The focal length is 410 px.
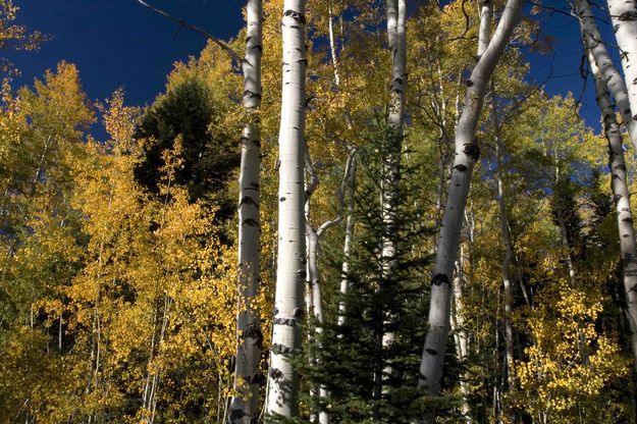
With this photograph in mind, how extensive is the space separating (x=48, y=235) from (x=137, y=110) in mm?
7817

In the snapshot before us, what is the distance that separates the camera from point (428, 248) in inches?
527

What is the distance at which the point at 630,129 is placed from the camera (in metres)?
2.55

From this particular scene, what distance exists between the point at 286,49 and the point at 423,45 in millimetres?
7552

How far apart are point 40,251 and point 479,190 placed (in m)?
12.6

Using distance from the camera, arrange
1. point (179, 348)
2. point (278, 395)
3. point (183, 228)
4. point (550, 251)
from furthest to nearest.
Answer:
point (550, 251)
point (183, 228)
point (179, 348)
point (278, 395)

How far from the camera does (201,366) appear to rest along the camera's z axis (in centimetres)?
1131

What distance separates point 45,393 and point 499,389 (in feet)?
36.4

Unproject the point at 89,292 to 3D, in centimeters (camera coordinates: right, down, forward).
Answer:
(-457, 160, 814)

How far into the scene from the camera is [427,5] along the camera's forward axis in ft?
28.2

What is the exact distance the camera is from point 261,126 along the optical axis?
4.11 m

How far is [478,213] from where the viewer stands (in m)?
16.2

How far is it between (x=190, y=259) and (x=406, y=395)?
5941 mm

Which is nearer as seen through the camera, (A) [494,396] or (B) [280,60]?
(B) [280,60]

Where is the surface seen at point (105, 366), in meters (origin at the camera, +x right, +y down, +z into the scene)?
(-4.46, 3.23, 8.55)

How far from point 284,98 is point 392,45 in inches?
133

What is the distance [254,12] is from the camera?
171 inches

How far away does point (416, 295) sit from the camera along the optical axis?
415cm

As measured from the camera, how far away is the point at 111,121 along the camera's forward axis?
10.6m

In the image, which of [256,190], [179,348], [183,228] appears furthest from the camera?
[183,228]

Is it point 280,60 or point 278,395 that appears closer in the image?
point 278,395

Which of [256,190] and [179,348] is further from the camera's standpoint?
[179,348]

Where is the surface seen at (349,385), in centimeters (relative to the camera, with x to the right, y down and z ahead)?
(28, 161, 379)
